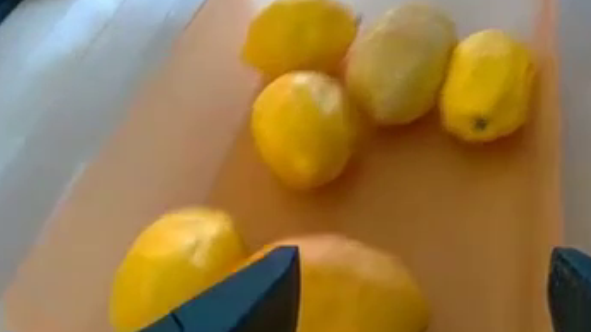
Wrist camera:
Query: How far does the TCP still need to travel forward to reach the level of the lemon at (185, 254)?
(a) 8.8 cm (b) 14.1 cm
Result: (a)
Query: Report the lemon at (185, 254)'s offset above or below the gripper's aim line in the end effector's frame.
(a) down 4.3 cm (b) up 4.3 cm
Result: (a)
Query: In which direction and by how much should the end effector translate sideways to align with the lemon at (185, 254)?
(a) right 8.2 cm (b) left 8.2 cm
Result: (b)
